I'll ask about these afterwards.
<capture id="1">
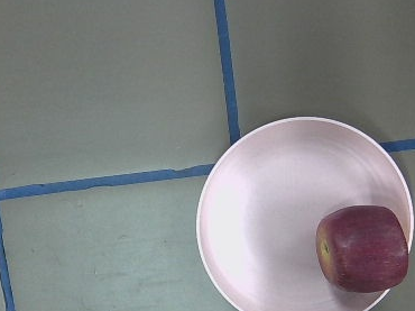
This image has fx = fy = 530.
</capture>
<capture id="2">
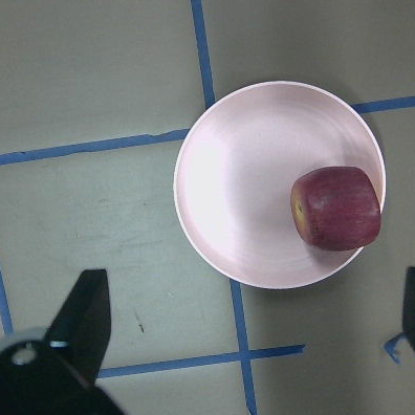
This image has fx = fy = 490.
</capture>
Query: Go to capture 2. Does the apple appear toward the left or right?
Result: right
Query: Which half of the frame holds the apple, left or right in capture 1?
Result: right
